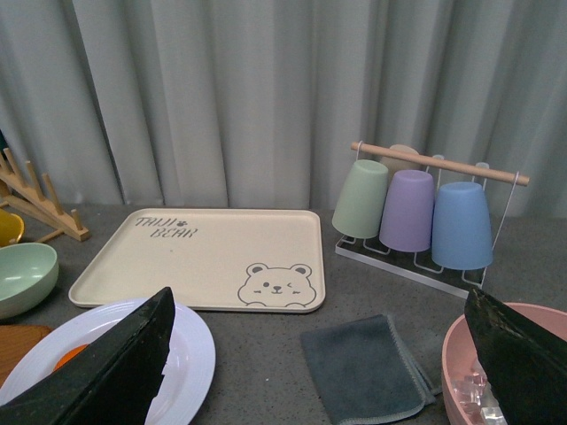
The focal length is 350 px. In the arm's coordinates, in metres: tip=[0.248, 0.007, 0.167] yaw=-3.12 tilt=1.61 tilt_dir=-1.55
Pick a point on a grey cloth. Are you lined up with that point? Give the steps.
Grey cloth: pixel (368, 380)
Where the gripper would land if lowered straight down: below the picture
Error right in the picture ≈ 0.078 m
Error up in the picture ≈ 0.185 m
Picture right, in the arm's axes = (cos(yaw), sin(yaw)) = (cos(-3.12), sin(-3.12)) = (-1.000, -0.022)
Picture up, in the arm's axes = (-sin(yaw), cos(yaw)) = (0.022, -1.000)
Move = error right × picture right + error up × picture up = 0.078 × (-1.000, -0.022) + 0.185 × (0.022, -1.000) = (-0.074, -0.187) m
Target = tip + move = (0.248, 0.007) + (-0.074, -0.187) = (0.174, -0.180) m
Distance to move = √((-0.074)² + (-0.187)²) = 0.201 m
Lined up (within 0.02 m)? 0.201 ≥ 0.02, so no
